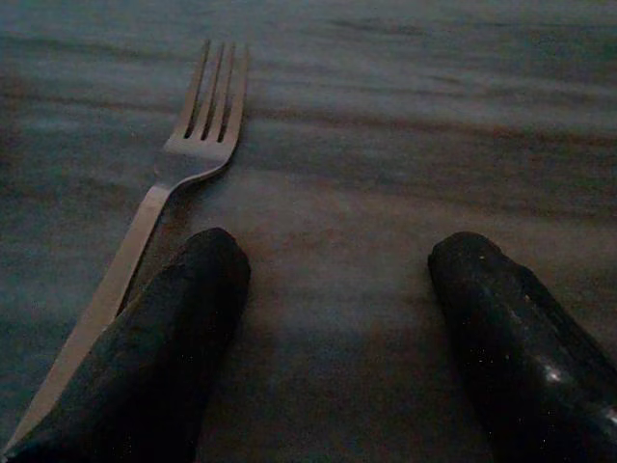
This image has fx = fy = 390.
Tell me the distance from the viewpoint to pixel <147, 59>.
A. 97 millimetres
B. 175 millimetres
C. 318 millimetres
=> B
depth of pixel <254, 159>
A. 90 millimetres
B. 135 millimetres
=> B
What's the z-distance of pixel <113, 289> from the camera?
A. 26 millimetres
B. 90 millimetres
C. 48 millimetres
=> B
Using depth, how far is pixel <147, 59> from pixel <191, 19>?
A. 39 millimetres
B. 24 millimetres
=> A
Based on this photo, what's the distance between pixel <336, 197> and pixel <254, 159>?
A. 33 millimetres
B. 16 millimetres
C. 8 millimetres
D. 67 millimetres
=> A
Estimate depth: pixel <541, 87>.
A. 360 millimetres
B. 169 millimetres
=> B
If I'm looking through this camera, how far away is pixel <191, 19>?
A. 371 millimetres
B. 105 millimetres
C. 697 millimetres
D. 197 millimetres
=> D
